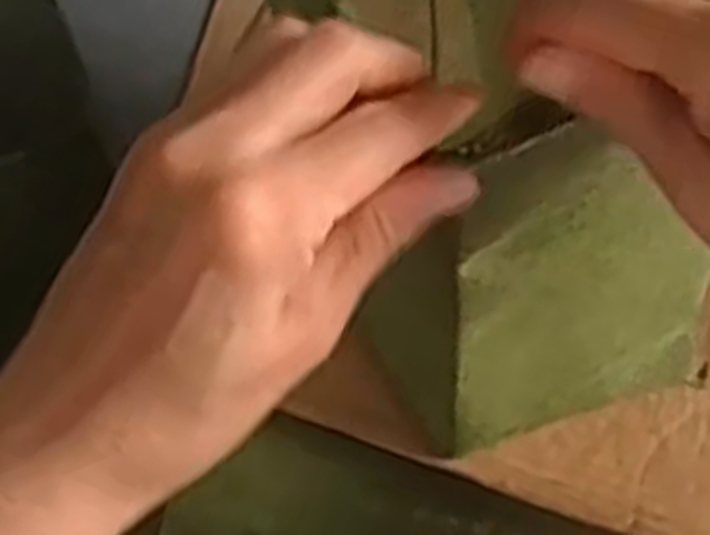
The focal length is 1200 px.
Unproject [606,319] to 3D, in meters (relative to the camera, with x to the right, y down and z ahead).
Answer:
(0.105, 0.022, 0.497)

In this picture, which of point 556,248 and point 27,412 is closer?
point 27,412

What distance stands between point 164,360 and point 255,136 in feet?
0.178

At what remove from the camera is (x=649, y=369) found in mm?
544

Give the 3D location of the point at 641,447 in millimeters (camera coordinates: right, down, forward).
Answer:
(129, 81, 537)

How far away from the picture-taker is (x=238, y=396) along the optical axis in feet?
0.950

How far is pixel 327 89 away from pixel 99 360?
3.22 inches

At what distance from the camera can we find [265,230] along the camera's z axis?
273 mm

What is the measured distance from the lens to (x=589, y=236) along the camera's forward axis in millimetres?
406

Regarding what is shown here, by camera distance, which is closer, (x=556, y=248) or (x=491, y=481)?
(x=556, y=248)

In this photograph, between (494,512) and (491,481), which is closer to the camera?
(491,481)

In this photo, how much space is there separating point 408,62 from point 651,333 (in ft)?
0.858

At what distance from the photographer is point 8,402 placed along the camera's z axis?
12.03 inches

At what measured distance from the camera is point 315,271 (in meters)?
0.294

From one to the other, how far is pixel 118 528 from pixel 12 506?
2.6 centimetres

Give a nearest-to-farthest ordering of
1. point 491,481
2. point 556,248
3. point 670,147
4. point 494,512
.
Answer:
point 670,147, point 556,248, point 491,481, point 494,512

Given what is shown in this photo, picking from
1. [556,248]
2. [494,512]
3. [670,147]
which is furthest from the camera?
[494,512]

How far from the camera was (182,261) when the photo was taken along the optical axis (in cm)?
27.8

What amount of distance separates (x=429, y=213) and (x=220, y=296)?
58 mm

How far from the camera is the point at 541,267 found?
407 millimetres

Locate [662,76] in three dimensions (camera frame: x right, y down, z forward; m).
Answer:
(0.072, -0.045, 0.274)

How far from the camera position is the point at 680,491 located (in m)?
0.527
